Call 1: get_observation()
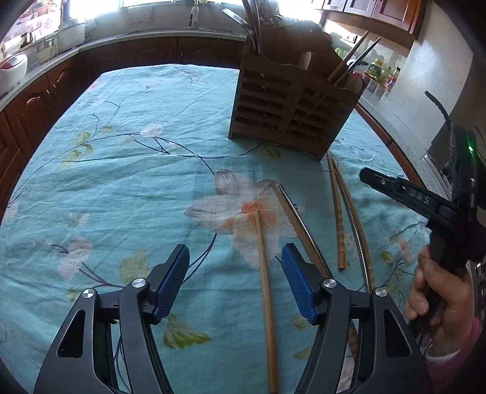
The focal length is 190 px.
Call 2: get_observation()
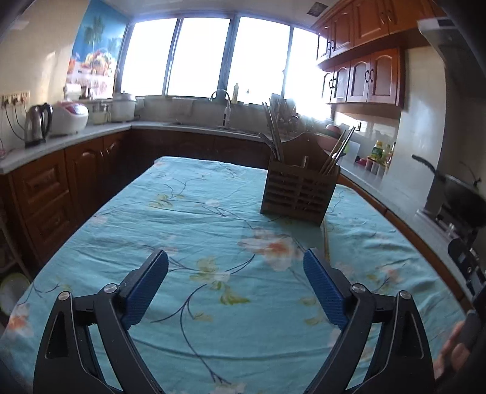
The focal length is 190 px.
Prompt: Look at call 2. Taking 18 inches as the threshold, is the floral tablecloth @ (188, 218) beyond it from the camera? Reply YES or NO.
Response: NO

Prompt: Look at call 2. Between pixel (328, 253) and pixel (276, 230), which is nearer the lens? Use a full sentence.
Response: Comparing pixel (276, 230) and pixel (328, 253), the smaller distance from the camera belongs to pixel (328, 253).

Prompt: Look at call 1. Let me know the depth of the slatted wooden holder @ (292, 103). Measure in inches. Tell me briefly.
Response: The slatted wooden holder @ (292, 103) sits 7.4 inches from the camera.

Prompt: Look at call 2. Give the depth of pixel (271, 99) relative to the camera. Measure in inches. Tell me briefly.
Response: Pixel (271, 99) lies at roughly 61.4 inches from the camera.

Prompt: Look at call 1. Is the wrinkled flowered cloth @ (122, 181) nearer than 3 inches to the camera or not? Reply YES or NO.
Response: NO

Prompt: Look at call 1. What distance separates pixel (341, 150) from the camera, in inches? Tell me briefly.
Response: The depth of pixel (341, 150) is 11.2 inches.

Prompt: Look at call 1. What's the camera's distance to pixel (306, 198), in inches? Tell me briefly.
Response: Pixel (306, 198) sits 7.9 inches from the camera.

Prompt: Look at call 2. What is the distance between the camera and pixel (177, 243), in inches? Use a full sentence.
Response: By my estimate, pixel (177, 243) is 10.3 inches from the camera.

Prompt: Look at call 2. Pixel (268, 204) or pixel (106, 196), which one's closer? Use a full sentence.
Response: Looking at pixel (106, 196) and pixel (268, 204), the camera sits closer to pixel (268, 204).

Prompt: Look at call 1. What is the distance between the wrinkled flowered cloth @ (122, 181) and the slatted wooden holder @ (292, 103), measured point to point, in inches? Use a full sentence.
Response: The 3D distance between the wrinkled flowered cloth @ (122, 181) and the slatted wooden holder @ (292, 103) comes to 8.1 inches.

